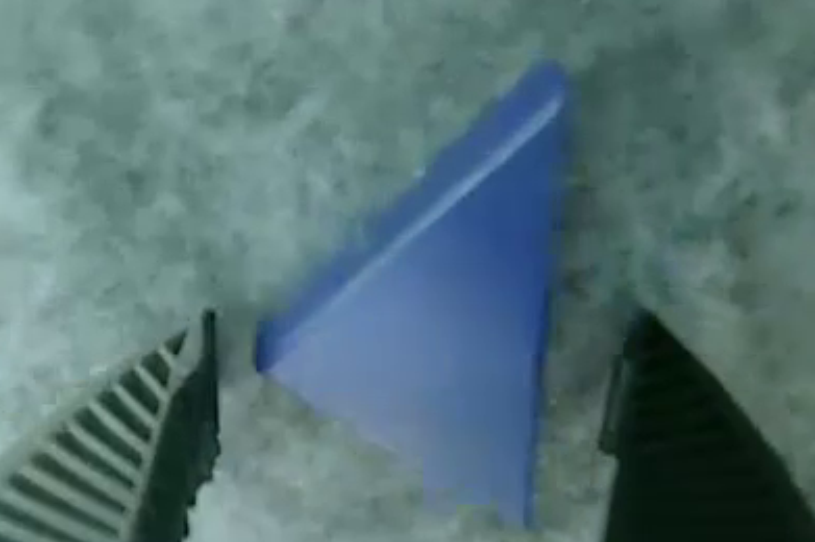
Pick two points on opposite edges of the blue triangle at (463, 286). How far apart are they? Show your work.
Real span ≈ 3.2 cm
Opposite edges: (313, 271), (549, 296)
Span in pixels = √((549 - 313)² + (296 - 271)²) = 237 px
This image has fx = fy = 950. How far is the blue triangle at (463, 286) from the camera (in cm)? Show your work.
Distance from the camera = focal length · real span / span in pixels = 950 · 3.2 / 237 = 12.8 cm
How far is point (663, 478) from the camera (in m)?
0.10
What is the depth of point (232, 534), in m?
0.15
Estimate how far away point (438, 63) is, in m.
0.12
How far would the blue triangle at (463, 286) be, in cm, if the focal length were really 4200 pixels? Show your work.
Distance from the camera = focal length · real span / span in pixels = 4200 · 3.2 / 237 = 56.7 cm
